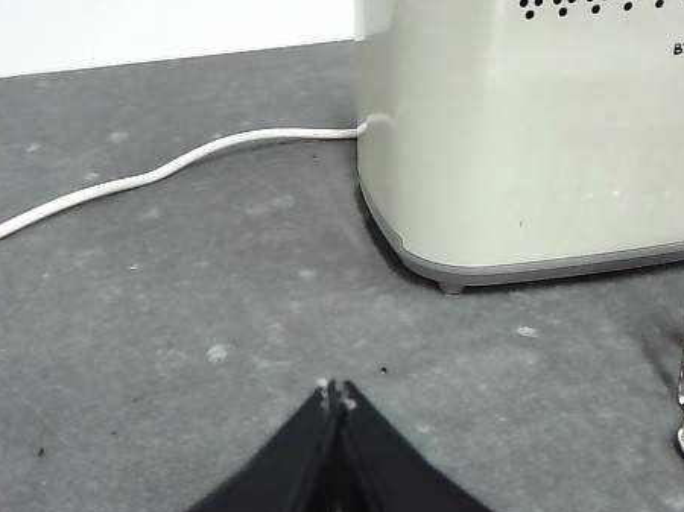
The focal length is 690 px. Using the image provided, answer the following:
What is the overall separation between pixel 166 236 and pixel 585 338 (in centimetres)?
24.4

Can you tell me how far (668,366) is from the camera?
305mm

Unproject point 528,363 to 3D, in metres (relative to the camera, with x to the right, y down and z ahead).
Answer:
(0.083, 0.048, 0.309)

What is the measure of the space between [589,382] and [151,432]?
18.6cm

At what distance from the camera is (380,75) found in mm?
335

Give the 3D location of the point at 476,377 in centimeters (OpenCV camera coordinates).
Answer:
(5.9, 5.3, 30.3)

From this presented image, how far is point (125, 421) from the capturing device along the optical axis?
0.29 metres

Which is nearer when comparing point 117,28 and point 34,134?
point 34,134

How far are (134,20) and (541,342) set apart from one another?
0.56m

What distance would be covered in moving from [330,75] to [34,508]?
488mm

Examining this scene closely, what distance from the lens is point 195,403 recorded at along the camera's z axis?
296 millimetres

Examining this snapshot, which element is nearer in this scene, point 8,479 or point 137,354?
point 8,479

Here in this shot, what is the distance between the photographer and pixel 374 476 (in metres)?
0.09

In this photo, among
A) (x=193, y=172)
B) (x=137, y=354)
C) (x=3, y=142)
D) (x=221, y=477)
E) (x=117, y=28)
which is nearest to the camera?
(x=221, y=477)

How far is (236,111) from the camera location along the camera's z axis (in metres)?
0.58

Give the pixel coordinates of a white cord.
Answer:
[99, 190]

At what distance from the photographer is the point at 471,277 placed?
338 mm

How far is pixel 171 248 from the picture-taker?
1.327 feet
